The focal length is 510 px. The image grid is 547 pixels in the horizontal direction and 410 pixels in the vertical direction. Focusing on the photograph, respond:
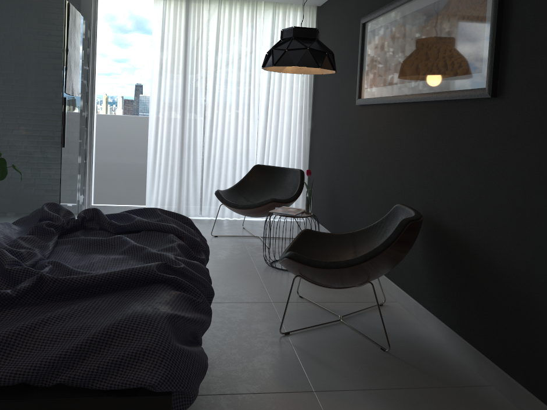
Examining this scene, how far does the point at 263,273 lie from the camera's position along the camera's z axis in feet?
13.0

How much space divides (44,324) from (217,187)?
13.9 ft

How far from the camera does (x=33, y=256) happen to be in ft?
7.17

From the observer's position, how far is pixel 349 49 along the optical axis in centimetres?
458

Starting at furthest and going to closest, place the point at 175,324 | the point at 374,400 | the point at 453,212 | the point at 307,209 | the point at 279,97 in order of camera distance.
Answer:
the point at 279,97 → the point at 307,209 → the point at 453,212 → the point at 374,400 → the point at 175,324

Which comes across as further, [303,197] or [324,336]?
[303,197]

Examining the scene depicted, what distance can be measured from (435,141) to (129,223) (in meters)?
1.80

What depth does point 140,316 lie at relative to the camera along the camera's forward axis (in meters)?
1.69

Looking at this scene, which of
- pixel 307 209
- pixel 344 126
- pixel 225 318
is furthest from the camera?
pixel 344 126

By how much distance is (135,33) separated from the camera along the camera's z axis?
5.53 meters

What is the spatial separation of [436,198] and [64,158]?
3231mm

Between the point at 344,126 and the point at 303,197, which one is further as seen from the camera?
the point at 303,197

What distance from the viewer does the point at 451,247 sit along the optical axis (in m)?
2.85

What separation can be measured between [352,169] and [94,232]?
2.48 metres

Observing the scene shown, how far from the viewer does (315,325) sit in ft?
9.91

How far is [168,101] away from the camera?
18.4 ft

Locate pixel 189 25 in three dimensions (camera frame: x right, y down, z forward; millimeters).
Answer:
(-932, -1985, 5521)

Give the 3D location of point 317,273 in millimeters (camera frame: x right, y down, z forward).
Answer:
(232, 362, 2779)

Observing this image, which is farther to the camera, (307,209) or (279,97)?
(279,97)

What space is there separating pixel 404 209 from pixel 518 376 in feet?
3.72

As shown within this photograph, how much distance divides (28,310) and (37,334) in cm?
17

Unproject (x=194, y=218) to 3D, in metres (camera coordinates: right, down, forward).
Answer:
(-0.90, 0.15, 5.87)

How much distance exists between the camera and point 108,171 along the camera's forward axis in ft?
18.8
